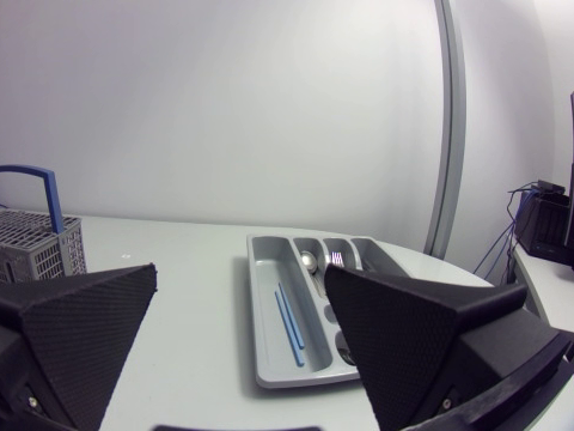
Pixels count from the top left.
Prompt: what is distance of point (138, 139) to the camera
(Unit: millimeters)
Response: 688 mm

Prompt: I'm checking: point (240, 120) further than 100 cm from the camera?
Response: nope

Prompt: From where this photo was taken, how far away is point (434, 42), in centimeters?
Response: 76.5 cm

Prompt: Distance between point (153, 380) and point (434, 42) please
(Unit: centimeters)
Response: 121.5 cm

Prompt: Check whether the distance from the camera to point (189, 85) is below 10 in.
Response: nope

